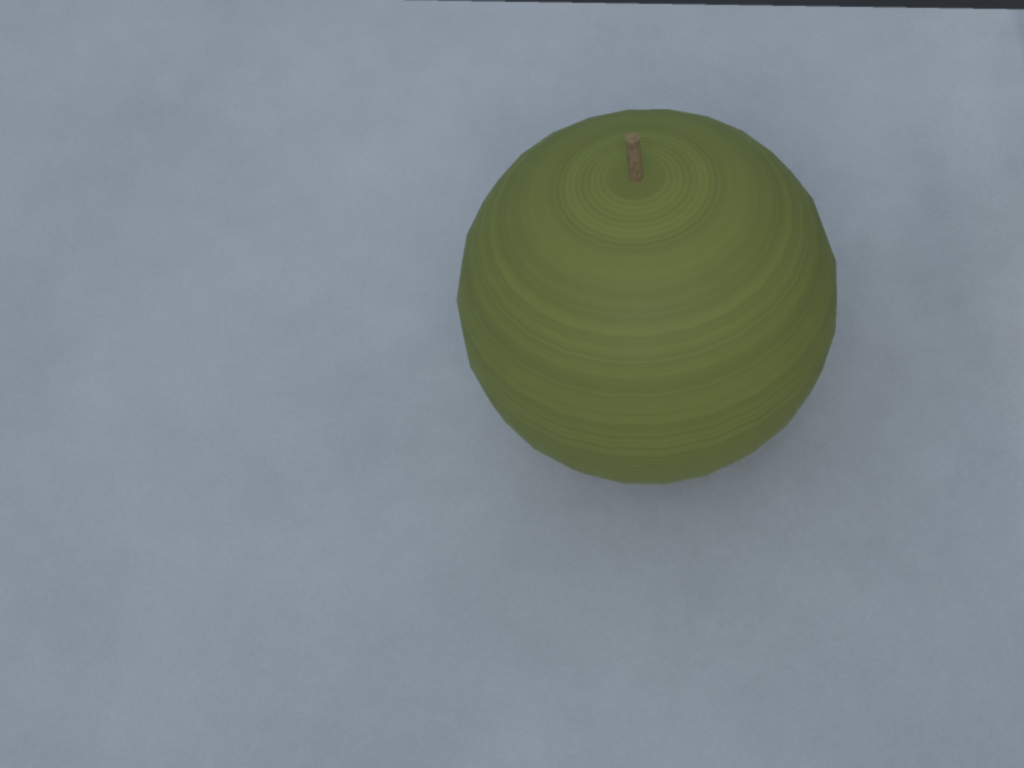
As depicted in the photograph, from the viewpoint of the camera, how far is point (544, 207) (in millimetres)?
328

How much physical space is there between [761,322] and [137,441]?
14.1 centimetres

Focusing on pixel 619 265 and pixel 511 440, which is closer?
pixel 619 265

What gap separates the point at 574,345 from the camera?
1.052ft

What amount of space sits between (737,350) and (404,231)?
0.384ft

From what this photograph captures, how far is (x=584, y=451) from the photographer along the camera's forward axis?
33.5 cm

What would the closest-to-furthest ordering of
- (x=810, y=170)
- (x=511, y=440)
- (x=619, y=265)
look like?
(x=619, y=265) < (x=511, y=440) < (x=810, y=170)

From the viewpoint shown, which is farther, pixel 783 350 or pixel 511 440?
pixel 511 440

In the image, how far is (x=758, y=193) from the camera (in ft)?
1.073

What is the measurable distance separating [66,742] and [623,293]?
136 millimetres

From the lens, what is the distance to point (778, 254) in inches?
12.76

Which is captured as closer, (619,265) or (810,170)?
(619,265)

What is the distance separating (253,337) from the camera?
1.315ft

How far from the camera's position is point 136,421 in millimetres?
391

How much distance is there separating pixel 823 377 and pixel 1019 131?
8.2 cm

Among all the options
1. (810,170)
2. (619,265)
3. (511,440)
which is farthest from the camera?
(810,170)

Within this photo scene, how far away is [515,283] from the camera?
1.072 ft

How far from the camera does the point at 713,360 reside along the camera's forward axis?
0.320 m

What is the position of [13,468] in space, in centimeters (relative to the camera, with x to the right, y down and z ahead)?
(-10.5, 1.8, 38.7)

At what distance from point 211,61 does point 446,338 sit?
0.365 feet

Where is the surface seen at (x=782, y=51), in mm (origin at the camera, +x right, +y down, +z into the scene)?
(64, -79, 435)

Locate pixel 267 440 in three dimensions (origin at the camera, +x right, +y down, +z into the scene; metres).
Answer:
(-0.051, 0.012, 0.384)
